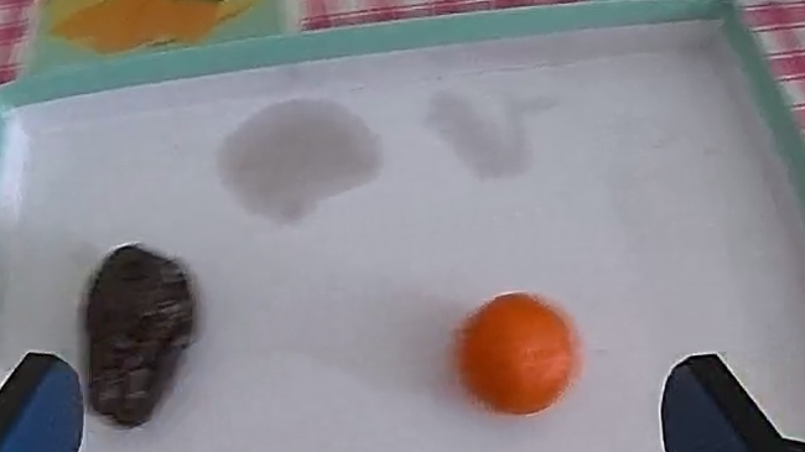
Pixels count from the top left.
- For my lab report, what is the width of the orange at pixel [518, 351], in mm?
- Somewhere near 39 mm.
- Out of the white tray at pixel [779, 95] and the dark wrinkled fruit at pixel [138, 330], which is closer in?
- The dark wrinkled fruit is in front.
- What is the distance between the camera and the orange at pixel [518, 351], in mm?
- Estimated at 209 mm.
